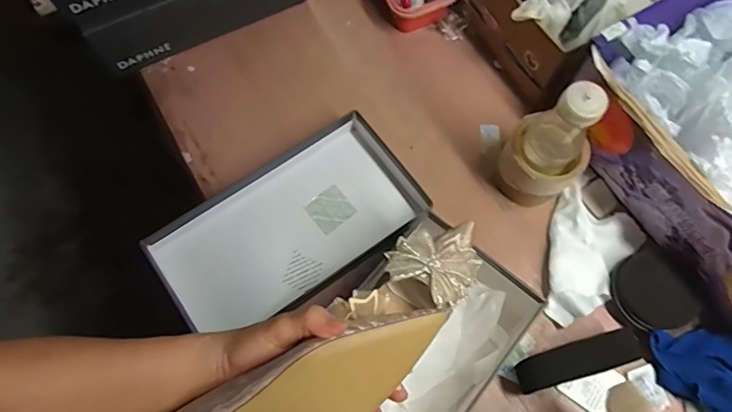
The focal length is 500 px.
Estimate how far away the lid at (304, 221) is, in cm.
60.9
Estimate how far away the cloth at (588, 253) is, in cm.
60.2
